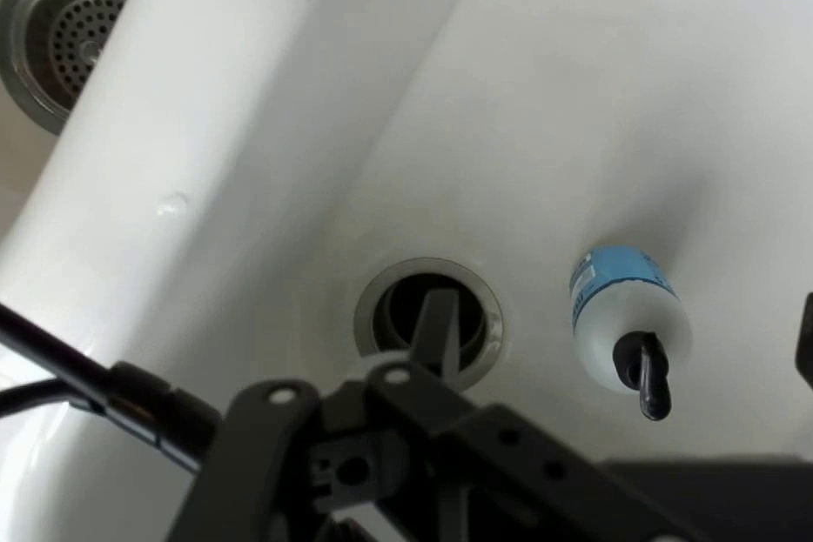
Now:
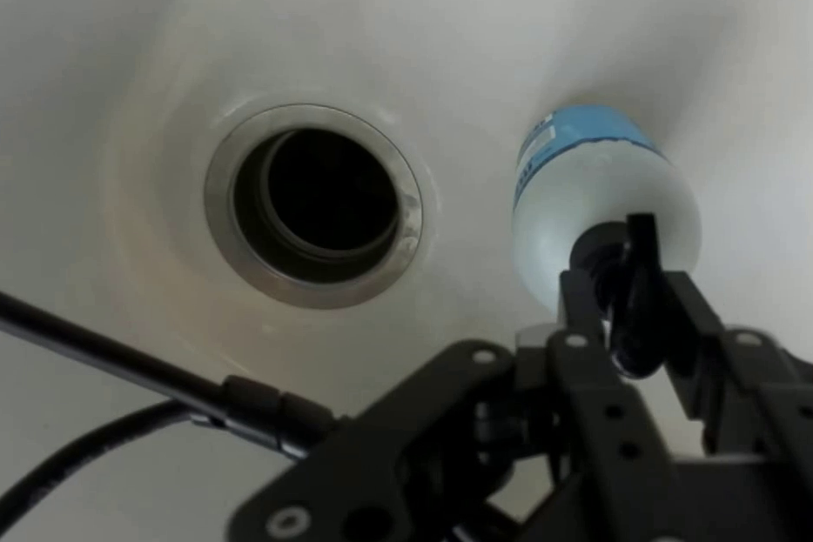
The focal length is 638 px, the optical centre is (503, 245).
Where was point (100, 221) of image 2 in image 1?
[285, 343]
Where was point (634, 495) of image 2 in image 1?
on the gripper
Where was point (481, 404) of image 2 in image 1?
on the gripper
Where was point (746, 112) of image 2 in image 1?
[724, 242]
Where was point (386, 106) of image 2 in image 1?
[477, 254]
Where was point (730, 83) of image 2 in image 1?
[711, 224]
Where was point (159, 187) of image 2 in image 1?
[325, 318]
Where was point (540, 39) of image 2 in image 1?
[578, 205]
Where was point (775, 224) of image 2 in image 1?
[756, 317]
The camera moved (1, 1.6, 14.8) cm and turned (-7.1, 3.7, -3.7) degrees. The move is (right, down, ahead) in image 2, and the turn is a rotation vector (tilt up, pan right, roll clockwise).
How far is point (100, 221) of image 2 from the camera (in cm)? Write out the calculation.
Match in image 1: (285, 343)
Lens distortion: small
With the camera's turn undone = (285, 343) rotated by (7.1, -3.7, 3.7) degrees = (237, 249)
Parallax in x = 237 - 100 = 137 px
Pixels from centre = 237 - 503 = -266 px
Depth = (focal length * move right - pixels from centre * move ahead) / parallax = (638 * 1 - (-266) * 14.8) / 137 = (638 - (-3936.8)) / 137 = 4574.8 / 137 = 33.4 cm
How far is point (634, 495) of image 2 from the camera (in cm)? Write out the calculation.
Match in image 1: it moves with the camera, so can't triangulate
Depth: about 7.8 cm
